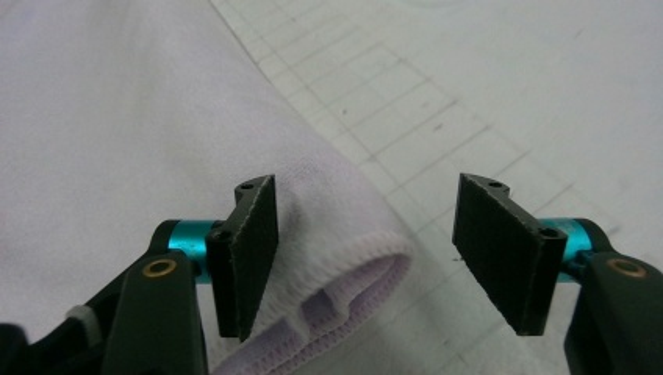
Prompt: What's the camera's distance to the point at column 538, row 342?
[A] 5 centimeters
[B] 1 centimeter
[C] 3 centimeters
[D] 10 centimeters
Response: D

Prompt: What is the distance between the camera and the point at column 397, row 346?
[A] 23 centimeters
[B] 5 centimeters
[C] 2 centimeters
[D] 11 centimeters
Response: D

Prompt: Estimate how far from the lens the point at column 241, row 244 is.
[A] 5 centimeters
[B] 7 centimeters
[C] 3 centimeters
[D] 10 centimeters
Response: B

Prompt: If you measured straight from the point at column 538, row 342 to the point at column 623, row 92 with a ruler, what would you get?
[A] 5 centimeters
[B] 11 centimeters
Response: B

Prompt: If I'm looking through this camera, how far away is the point at column 188, row 64?
[A] 83 centimeters
[B] 38 centimeters
[C] 17 centimeters
Response: C

